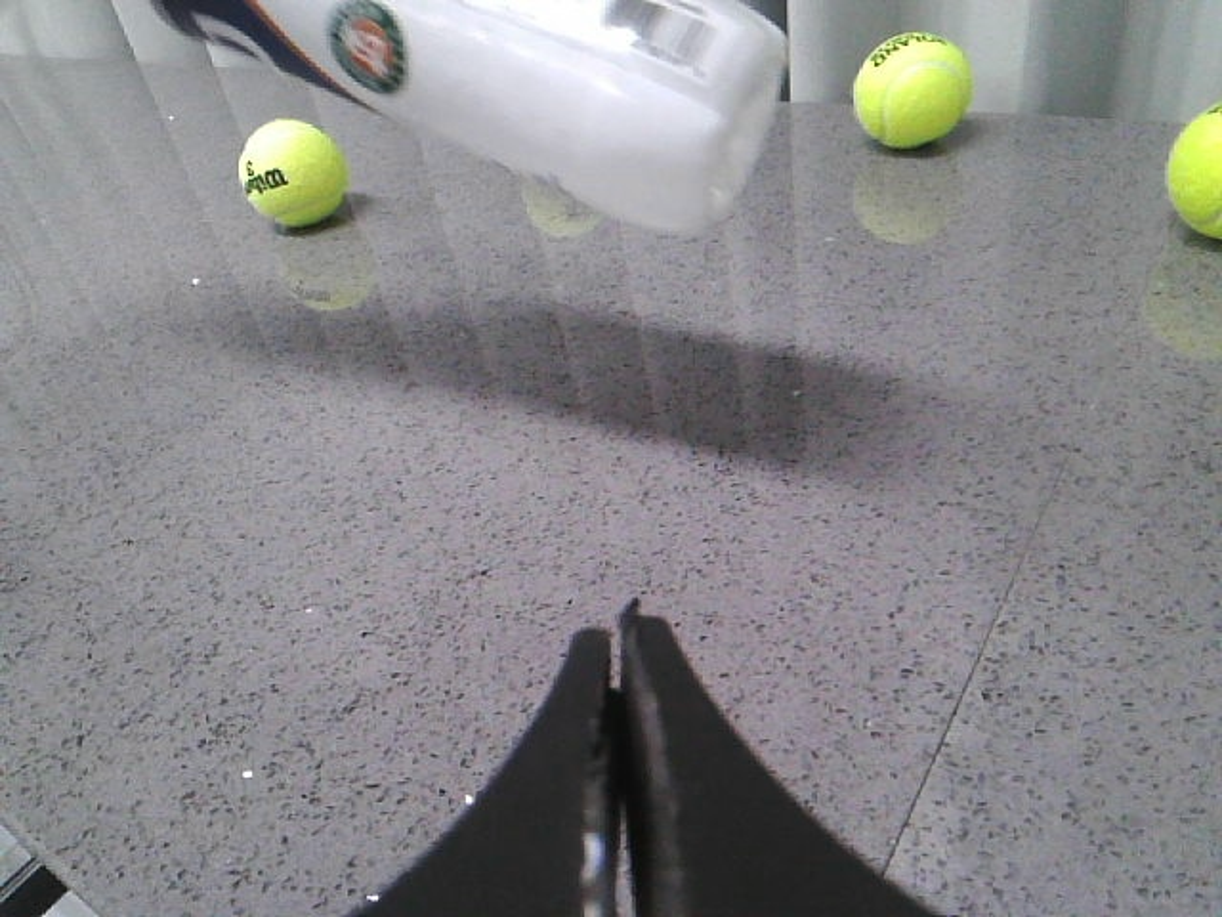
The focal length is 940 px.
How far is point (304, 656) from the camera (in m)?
0.32
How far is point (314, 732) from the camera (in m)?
0.30
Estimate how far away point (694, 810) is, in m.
0.07
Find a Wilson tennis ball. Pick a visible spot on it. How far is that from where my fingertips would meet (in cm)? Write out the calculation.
Where the fingertips would meet: at (628, 694), depth: about 11.7 cm
Wilson tennis ball: at (1194, 163), depth: about 43.4 cm
Forward = object depth - fingertip depth = 43.4 - 11.7 = 31.7 cm
Right of the fingertips: about 26.7 cm
Down from the fingertips: about -15.7 cm
Total distance = sqrt(forward^2 + right^2 + down^2) = sqrt(31.7^2 + 26.7^2 + (-15.7)^2) = 44.3 cm
